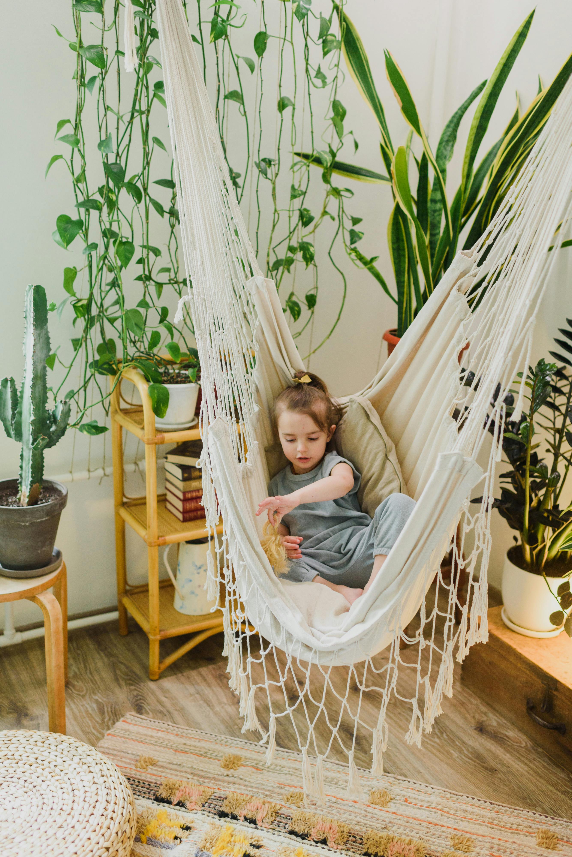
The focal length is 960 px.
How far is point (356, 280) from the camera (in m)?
2.96
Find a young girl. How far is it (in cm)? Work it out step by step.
Pixel: (326, 499)
Edge pixels: (297, 372), (355, 598)
Size in the image = sqrt((355 - 297)^2 + (598 - 372)^2) = 233 px
Physical size: about 53.7 cm
Depth = focal length * physical size / size in the image = 960 * 53.7 / 233 = 221.3 cm
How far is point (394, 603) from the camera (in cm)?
179.6
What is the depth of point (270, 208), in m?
2.75
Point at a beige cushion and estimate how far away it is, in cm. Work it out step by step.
Pixel: (369, 453)
Edge pixels: (352, 396), (384, 499)
Size in the image = sqrt((384 - 352)^2 + (499 - 396)^2) = 108 px
Physical size: about 25.2 cm
Depth = focal length * physical size / size in the image = 960 * 25.2 / 108 = 224.0 cm
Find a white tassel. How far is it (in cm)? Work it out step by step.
Pixel: (271, 741)
Edge pixels: (269, 764), (273, 715)
Size in the image = sqrt((273 - 269)^2 + (764 - 715)^2) = 49 px
Physical size: about 9.8 cm
Depth = focal length * physical size / size in the image = 960 * 9.8 / 49 = 192.0 cm
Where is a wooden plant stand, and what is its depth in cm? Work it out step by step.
Pixel: (151, 533)
Edge pixels: (128, 369), (169, 664)
Size in the image = sqrt((169 - 128)^2 + (664 - 369)^2) = 298 px
Physical size: about 79.4 cm
Depth = focal length * physical size / size in the image = 960 * 79.4 / 298 = 255.8 cm
